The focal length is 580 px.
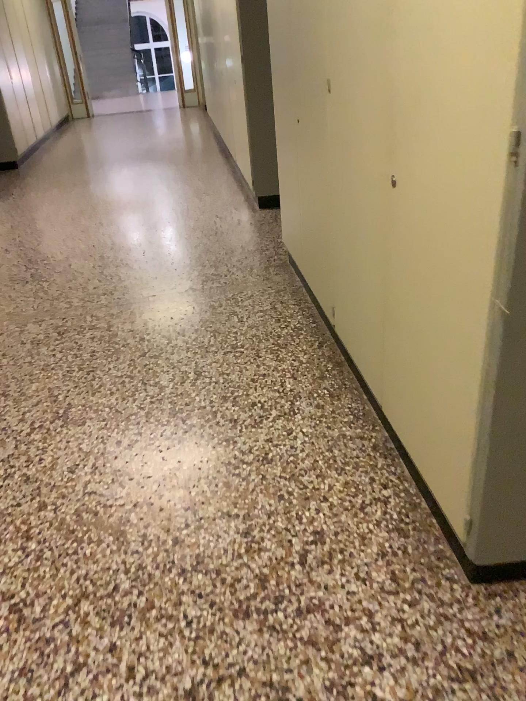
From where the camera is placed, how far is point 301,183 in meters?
2.75

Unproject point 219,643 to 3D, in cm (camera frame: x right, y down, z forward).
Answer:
(-11, 77, 149)

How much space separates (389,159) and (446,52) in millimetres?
445

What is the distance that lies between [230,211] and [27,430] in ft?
9.71

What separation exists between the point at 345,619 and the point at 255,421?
3.03 ft

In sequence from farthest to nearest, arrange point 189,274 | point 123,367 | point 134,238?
point 134,238 > point 189,274 > point 123,367

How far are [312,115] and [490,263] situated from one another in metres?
1.49

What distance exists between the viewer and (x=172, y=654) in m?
1.48

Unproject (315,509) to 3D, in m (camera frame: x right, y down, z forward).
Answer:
(0.17, 0.53, 1.87)

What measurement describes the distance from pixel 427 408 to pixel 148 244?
3215 mm

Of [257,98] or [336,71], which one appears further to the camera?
[257,98]

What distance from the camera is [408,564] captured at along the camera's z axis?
5.42ft

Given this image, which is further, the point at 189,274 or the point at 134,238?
the point at 134,238

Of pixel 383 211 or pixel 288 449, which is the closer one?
pixel 383 211

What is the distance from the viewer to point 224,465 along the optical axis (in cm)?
210

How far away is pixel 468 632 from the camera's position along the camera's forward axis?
1.45 meters

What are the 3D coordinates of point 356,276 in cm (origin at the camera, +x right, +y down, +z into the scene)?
(35, -24, 214)

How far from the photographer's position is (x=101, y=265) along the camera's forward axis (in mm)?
4094

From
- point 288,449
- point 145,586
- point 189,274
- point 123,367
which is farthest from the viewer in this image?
point 189,274

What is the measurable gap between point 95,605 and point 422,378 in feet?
3.63

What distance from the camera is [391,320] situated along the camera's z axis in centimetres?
182

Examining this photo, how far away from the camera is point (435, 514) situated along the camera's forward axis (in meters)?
1.71

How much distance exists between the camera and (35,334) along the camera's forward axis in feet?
10.6
